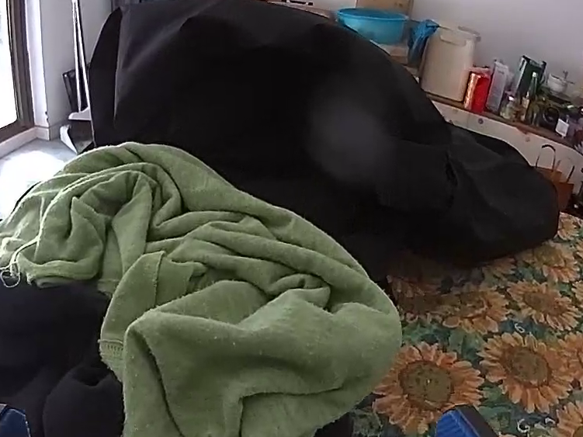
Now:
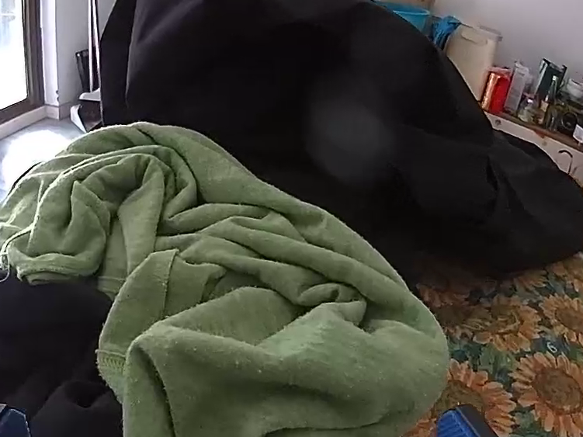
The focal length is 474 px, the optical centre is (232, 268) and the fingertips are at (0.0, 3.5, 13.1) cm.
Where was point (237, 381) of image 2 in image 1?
[217, 355]
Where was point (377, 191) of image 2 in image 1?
[345, 193]
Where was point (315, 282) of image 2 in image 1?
[285, 274]
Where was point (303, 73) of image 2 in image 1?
[272, 91]
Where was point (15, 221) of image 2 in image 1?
[20, 235]
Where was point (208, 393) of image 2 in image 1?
[194, 368]
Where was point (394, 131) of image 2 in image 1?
[358, 138]
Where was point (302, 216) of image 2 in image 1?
[273, 218]
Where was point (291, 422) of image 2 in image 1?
[264, 388]
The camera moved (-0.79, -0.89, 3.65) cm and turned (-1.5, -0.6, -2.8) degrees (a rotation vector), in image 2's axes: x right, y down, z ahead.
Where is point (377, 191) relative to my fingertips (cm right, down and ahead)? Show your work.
Same point in image 1: (345, 193)
Lens distortion: too large to triangulate
Depth by eye ≈ 32.6 cm
Right of the camera ≈ 10.4 cm
Down from the camera ≈ -5.5 cm
Offset = (right, down, depth) − fingertips = (10.4, -5.5, 32.6) − (0.0, 3.5, 13.1) = (10.4, -9.0, 19.5) cm
Between the fingers? no
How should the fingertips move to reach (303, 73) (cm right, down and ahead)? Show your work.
Same point in image 1: (272, 91)
Lens distortion: too large to triangulate
Depth by eye ≈ 29.7 cm
Right of the camera ≈ 4.8 cm
Down from the camera ≈ -13.1 cm
Offset = (right, down, depth) − fingertips = (4.8, -13.1, 29.7) − (0.0, 3.5, 13.1) = (4.8, -16.6, 16.6) cm
Between the fingers? no
